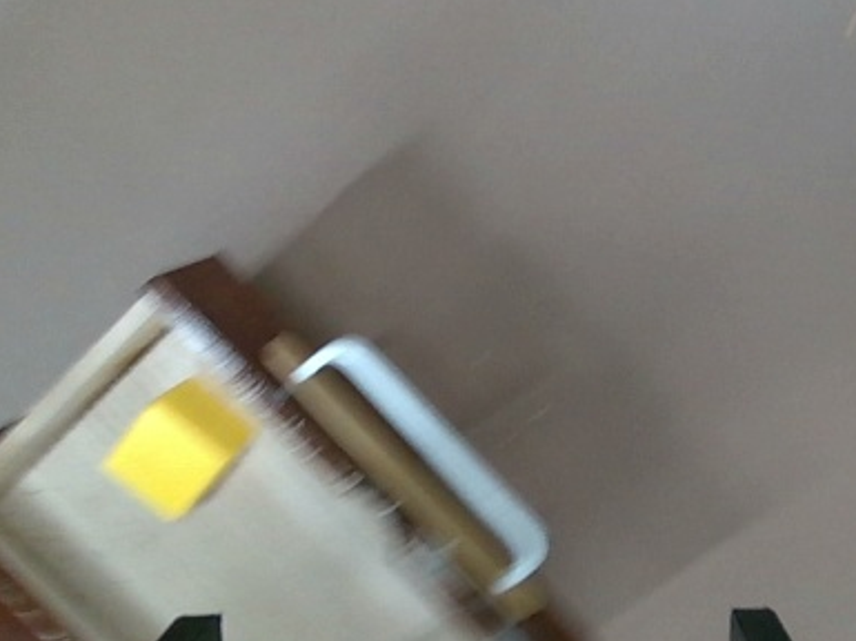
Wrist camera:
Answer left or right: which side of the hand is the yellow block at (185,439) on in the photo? Left
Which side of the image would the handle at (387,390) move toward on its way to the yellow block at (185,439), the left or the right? Left
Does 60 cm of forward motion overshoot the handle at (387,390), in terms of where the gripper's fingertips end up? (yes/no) Yes
